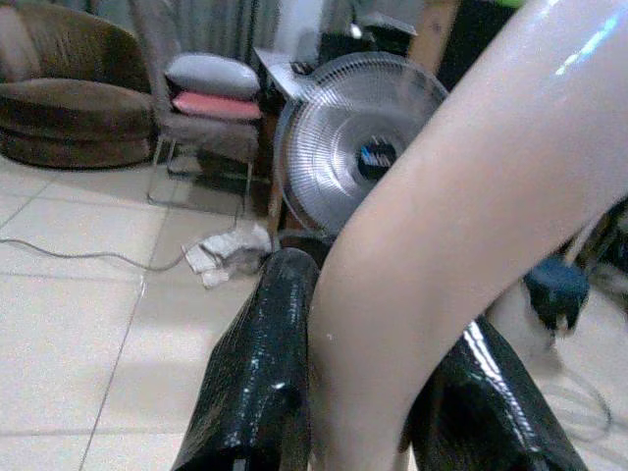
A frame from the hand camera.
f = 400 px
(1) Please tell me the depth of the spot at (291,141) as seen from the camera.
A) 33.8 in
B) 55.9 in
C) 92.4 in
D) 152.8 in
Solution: A
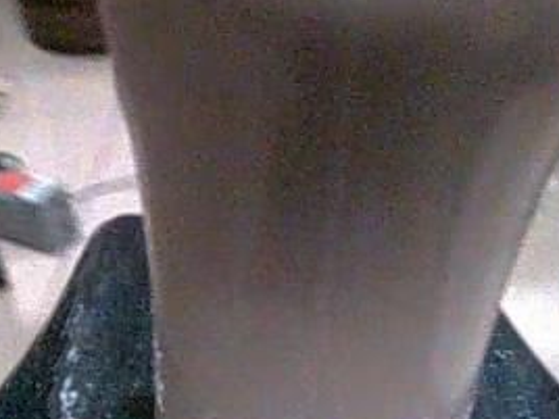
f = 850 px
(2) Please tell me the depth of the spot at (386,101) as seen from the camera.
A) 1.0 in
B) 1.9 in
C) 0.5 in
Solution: B
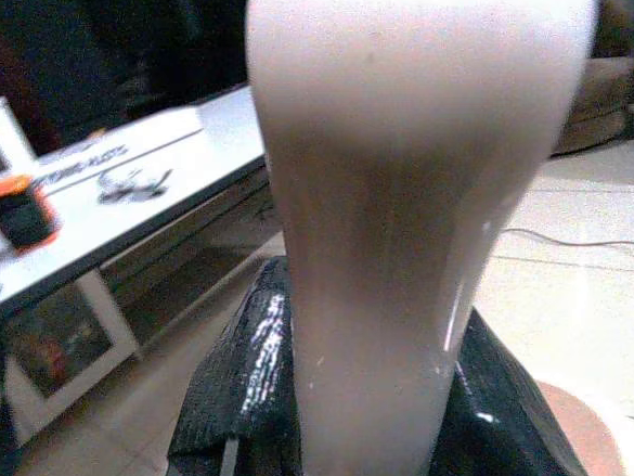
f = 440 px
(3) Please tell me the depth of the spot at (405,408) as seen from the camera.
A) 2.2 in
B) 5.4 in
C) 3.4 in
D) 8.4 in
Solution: A
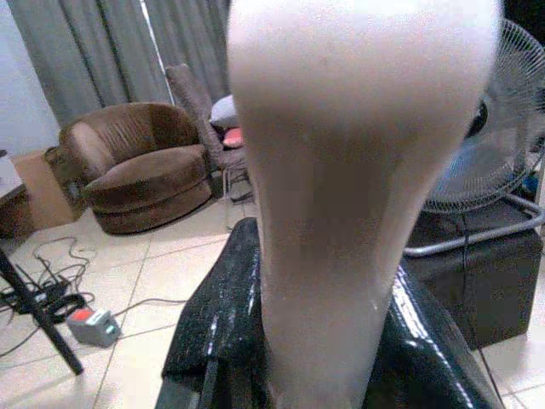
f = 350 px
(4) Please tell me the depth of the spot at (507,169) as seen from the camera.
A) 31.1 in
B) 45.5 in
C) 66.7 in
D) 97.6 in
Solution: A
